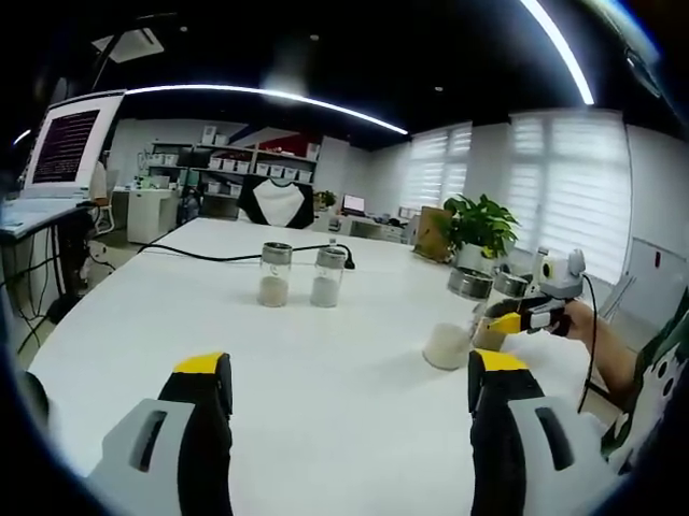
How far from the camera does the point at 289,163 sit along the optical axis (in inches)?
175.14

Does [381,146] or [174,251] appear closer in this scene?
[174,251]

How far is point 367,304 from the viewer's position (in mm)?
399

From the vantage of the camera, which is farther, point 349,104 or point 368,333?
point 349,104

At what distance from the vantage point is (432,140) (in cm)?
341.5

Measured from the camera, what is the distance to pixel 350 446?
0.12m

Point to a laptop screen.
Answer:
(67, 142)

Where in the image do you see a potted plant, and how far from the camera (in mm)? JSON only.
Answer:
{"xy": [480, 226], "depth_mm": 847}

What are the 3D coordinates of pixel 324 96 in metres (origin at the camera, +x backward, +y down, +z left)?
(-3.154, -2.722, 0.466)

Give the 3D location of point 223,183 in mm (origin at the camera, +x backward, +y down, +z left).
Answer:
(-4040, -1527, 2691)

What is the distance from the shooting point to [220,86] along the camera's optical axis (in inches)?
89.56

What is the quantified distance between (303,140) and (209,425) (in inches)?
208.65

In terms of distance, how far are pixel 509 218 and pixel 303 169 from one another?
4.49m

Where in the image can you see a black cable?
(205,255)

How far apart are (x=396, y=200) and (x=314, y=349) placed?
4.25m

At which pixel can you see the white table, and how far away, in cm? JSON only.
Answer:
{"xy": [323, 409], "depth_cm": 15.9}

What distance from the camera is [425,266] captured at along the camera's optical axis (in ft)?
2.85

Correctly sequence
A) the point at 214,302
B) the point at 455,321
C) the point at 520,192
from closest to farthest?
the point at 455,321 → the point at 214,302 → the point at 520,192

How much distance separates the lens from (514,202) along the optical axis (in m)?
2.07

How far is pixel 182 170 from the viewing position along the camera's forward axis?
262.4 cm

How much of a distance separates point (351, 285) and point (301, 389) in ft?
1.03
